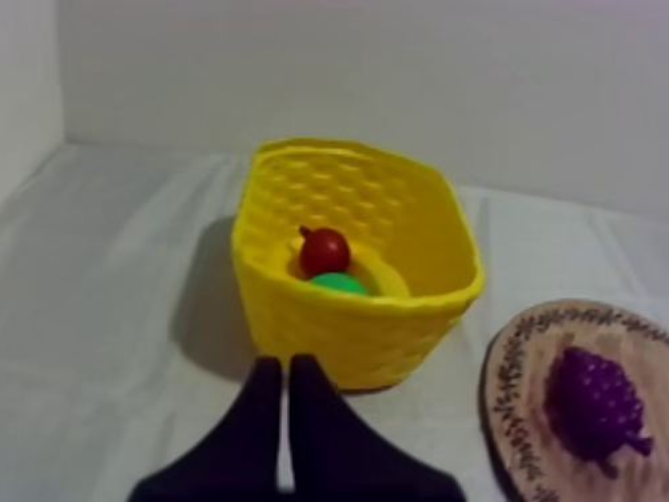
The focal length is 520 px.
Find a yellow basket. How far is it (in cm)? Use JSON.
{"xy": [341, 186], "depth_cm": 54.6}
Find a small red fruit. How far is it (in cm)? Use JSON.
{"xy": [325, 255], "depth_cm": 49.4}
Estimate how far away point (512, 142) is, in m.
0.671
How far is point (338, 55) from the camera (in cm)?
63.8
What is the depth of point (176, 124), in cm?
72.0
